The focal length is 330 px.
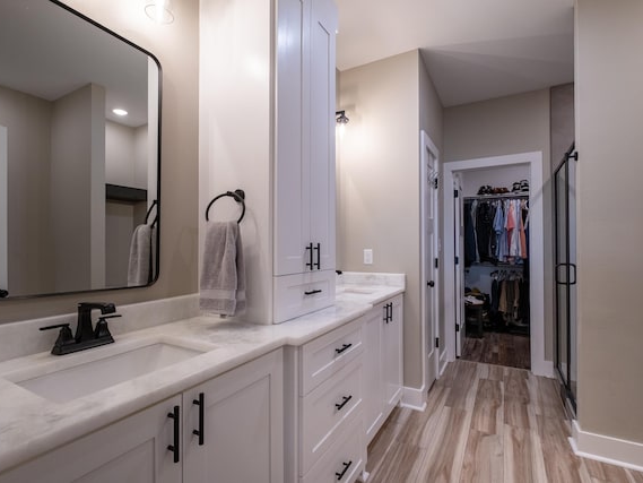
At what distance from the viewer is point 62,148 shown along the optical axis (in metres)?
1.09

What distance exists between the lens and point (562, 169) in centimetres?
275

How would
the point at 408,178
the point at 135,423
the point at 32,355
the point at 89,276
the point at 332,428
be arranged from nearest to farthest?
the point at 135,423, the point at 32,355, the point at 89,276, the point at 332,428, the point at 408,178

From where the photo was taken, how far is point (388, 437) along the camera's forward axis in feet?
7.07

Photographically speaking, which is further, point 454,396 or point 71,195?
point 454,396

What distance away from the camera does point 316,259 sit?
167 centimetres

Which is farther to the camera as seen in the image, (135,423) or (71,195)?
(71,195)

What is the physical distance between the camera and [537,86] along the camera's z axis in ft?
10.3

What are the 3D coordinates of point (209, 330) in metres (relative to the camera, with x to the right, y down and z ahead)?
(-0.43, 0.35, 1.28)

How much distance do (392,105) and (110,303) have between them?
2.36 m

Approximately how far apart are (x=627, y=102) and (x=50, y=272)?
2.89 m

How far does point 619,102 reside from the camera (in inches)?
73.9

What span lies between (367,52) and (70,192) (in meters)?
2.33

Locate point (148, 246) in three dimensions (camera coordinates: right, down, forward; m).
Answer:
(-0.70, 0.02, 1.35)

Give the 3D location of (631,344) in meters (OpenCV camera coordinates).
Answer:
(1.76, 0.58, 1.83)

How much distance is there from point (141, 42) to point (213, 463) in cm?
154

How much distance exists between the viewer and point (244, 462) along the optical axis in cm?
102

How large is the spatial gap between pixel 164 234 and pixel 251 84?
2.46ft

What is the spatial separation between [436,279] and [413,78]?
1.77m

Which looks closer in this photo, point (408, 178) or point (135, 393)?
point (135, 393)

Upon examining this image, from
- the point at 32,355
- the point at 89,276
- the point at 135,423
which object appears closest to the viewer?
the point at 135,423

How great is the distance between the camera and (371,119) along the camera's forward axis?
272 centimetres

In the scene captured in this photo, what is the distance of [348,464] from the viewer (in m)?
1.54
